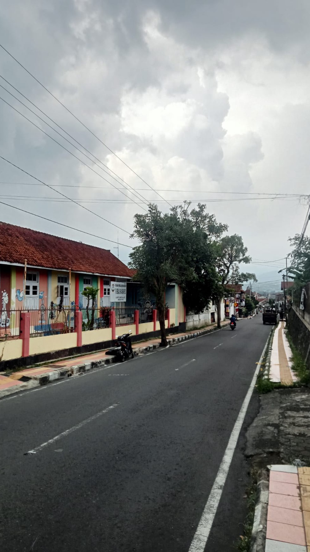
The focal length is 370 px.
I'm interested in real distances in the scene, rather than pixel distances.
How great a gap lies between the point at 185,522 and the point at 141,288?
2442 cm

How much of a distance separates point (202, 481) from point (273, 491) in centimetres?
86

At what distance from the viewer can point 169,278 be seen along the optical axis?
20234 millimetres

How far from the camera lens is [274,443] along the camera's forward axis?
564 cm

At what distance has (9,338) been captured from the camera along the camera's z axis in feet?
38.4

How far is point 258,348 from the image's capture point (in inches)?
756

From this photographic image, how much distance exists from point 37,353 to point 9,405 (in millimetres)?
5164

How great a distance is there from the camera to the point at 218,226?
3111cm

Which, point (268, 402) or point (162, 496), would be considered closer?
point (162, 496)

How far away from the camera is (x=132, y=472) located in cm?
457

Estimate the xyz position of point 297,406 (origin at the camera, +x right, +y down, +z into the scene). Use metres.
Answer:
(2.94, 2.69, 7.67)

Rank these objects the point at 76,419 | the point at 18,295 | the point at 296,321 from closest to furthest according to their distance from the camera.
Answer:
the point at 76,419 < the point at 18,295 < the point at 296,321

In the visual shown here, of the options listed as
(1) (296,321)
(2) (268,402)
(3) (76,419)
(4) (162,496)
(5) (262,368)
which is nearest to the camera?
(4) (162,496)

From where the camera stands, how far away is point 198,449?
5352 millimetres

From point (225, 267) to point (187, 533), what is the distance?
38.3 metres

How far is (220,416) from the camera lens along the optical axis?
277 inches

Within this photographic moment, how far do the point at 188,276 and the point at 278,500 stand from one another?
17261mm

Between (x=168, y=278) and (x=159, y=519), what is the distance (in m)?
16.9

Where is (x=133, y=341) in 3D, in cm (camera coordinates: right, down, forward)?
(-123, 376, 2123)

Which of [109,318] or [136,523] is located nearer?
[136,523]

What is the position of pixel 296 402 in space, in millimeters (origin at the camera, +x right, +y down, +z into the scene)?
(3033, 2717, 7977)

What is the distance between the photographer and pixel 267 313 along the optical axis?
45.2 meters

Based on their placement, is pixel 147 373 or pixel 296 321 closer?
pixel 147 373
